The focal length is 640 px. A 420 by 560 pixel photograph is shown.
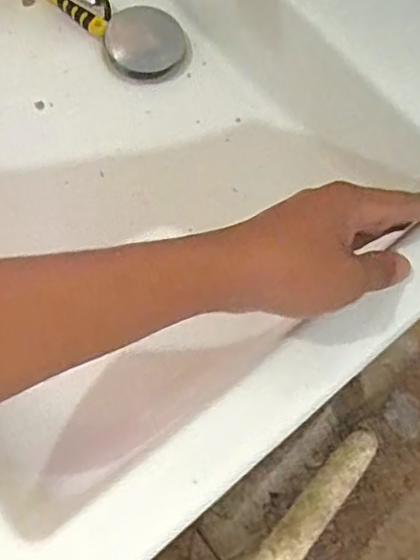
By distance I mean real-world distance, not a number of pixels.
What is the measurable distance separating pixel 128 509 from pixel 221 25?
355mm

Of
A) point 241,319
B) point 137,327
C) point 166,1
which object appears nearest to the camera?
point 137,327

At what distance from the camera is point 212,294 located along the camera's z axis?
12.11 inches

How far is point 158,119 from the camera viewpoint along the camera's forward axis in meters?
0.50

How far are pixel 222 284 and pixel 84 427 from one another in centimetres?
13.3

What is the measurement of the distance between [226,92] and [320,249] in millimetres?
233

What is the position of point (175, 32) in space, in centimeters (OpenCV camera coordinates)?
(-2.8, -20.5, 50.5)

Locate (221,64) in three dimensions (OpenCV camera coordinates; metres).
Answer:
(0.010, -0.176, 0.503)

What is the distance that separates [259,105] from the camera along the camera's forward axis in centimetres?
48.7

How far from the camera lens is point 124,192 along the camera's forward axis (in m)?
0.47

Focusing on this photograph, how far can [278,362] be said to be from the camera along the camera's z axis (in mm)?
340

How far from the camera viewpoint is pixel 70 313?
0.933 feet

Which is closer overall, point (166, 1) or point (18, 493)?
point (18, 493)

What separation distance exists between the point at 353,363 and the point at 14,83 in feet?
1.08

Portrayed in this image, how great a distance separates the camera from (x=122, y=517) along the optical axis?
0.31 meters

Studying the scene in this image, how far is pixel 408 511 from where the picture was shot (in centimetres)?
49.1

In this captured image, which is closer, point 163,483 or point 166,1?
point 163,483

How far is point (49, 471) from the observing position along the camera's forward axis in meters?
0.35

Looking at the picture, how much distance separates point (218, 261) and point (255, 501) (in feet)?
0.76

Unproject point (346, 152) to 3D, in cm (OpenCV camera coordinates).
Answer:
(9.6, -9.0, 44.9)

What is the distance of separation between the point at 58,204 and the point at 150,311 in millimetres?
190

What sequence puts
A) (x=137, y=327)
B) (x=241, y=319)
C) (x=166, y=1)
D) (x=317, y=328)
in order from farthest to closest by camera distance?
(x=166, y=1) → (x=241, y=319) → (x=317, y=328) → (x=137, y=327)

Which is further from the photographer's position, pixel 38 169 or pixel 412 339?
pixel 412 339
